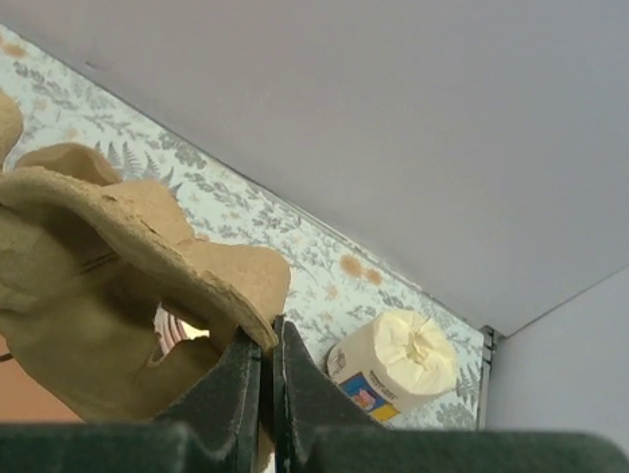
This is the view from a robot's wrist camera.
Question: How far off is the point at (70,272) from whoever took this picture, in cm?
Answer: The point at (70,272) sits about 16 cm away.

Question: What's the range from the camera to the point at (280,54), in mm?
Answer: It's about 692 mm away.

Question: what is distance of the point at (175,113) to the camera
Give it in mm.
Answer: Maybe 792 mm.

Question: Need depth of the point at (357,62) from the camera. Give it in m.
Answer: 0.67 m from the camera.

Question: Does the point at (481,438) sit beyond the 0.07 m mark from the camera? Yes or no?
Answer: no

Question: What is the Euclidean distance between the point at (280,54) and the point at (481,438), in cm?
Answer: About 70 cm.

